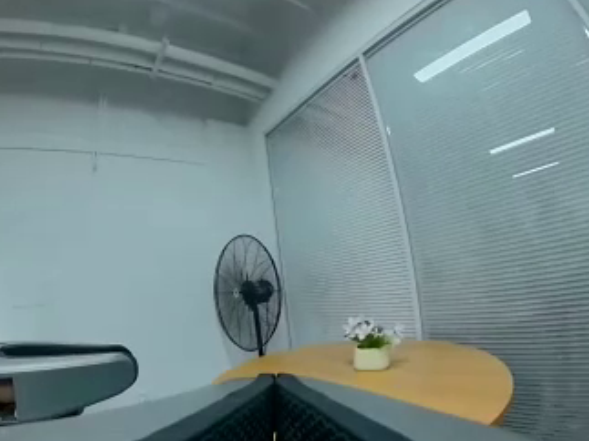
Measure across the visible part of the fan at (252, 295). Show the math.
Real span ≈ 42.7 cm
Edges: (216, 295), (279, 295)
Apparent span = 279 - 216 = 63 px
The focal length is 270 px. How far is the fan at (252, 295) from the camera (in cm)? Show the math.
Distance = focal length × real span / apparent span = 270 × 42.7 / 63 = 183.0 cm
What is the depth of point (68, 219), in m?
1.584
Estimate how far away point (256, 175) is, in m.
2.427
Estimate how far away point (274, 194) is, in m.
2.233
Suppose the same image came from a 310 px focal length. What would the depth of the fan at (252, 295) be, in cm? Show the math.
Distance = focal length × real span / apparent span = 310 × 42.7 / 63 = 210.1 cm
